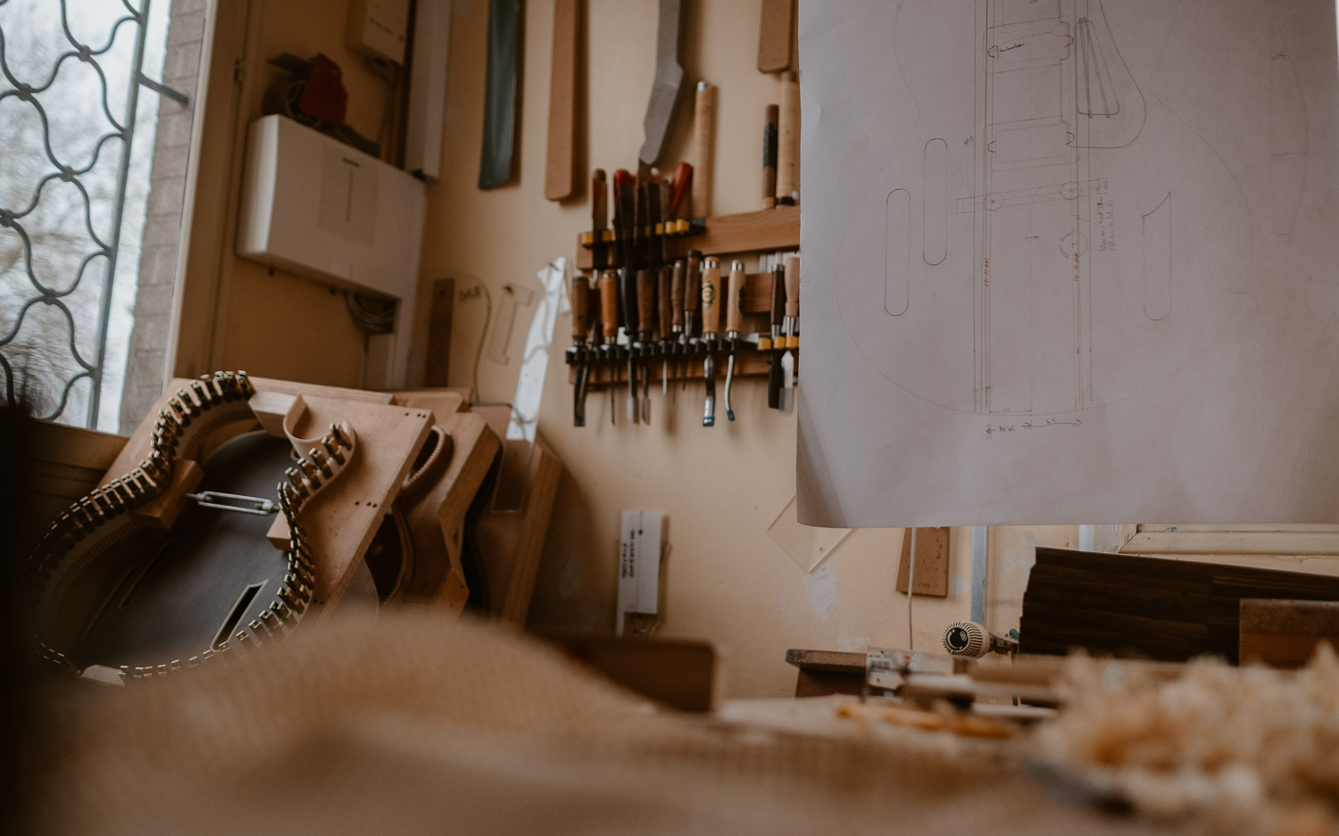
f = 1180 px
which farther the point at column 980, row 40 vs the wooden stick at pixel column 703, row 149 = the wooden stick at pixel column 703, row 149
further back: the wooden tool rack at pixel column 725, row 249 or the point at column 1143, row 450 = the wooden tool rack at pixel column 725, row 249
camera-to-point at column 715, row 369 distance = 1.76m
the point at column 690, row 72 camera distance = 1.90m
